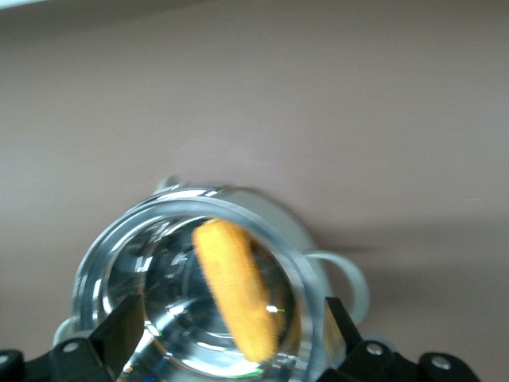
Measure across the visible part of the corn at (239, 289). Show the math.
True size ≈ 5.1 cm
Edges: (214, 299), (263, 281)
Size in the image = √((263 − 214)² + (299 − 281)²) = 52 px
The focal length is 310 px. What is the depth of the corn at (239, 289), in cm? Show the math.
Depth = focal length × true size / size in the image = 310 × 5.1 / 52 = 30.4 cm
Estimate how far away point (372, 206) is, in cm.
36.5
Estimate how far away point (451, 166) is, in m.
0.349
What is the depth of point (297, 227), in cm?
37.5
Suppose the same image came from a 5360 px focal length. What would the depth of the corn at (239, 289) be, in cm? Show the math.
Depth = focal length × true size / size in the image = 5360 × 5.1 / 52 = 525.7 cm
